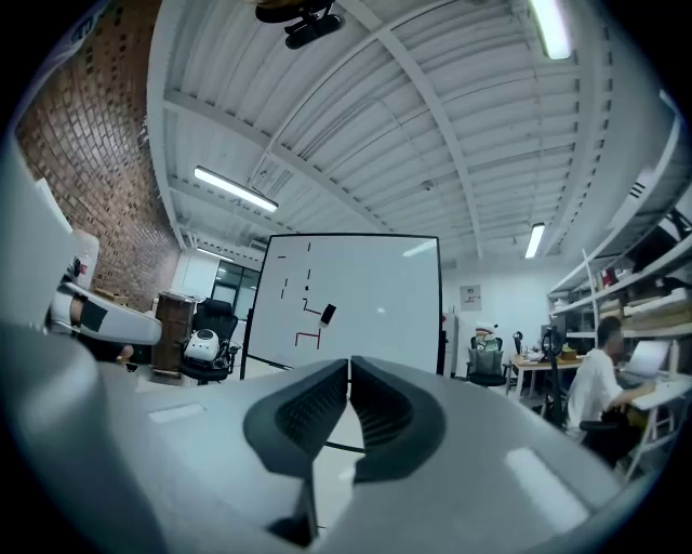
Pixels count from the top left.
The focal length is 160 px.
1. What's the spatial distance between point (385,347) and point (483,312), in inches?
140.7 inches
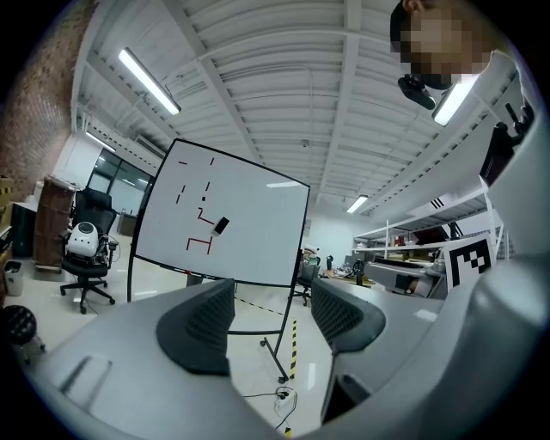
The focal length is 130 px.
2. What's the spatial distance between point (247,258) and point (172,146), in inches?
39.7 inches
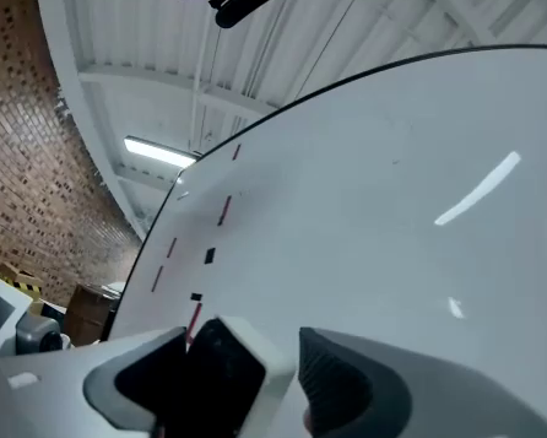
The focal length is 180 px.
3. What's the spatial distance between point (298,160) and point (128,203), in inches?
156.9 inches
